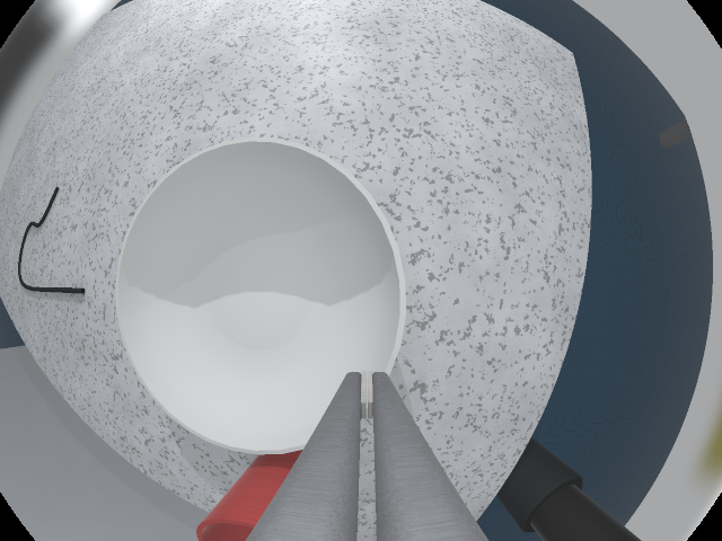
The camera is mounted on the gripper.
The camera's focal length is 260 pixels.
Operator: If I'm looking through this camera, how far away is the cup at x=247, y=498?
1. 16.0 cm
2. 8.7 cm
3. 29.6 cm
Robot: 2
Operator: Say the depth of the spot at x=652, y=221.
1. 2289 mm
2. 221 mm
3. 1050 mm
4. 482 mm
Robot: 3
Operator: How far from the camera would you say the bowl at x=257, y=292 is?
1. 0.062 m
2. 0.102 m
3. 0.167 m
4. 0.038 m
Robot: 3
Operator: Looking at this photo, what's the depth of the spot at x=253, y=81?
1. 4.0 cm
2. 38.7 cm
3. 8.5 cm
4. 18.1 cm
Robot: 4
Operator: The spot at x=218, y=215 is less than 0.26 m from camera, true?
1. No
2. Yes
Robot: 2
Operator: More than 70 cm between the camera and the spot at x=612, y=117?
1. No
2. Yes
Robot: 2
